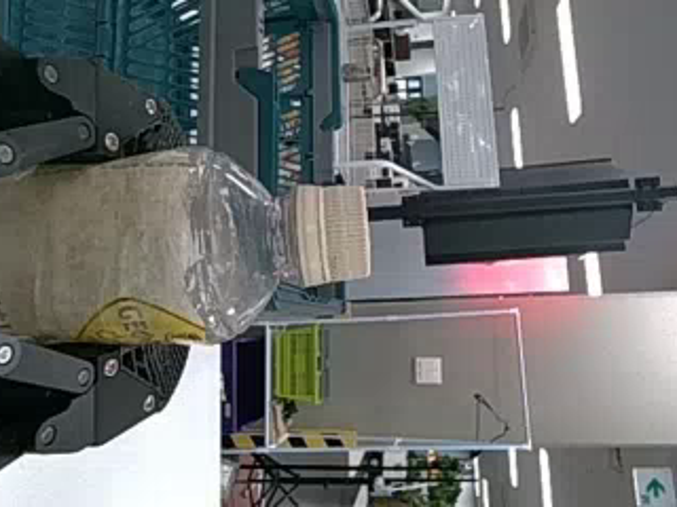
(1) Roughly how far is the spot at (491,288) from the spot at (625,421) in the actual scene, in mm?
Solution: 835mm
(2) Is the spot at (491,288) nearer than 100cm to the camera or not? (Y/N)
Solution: N
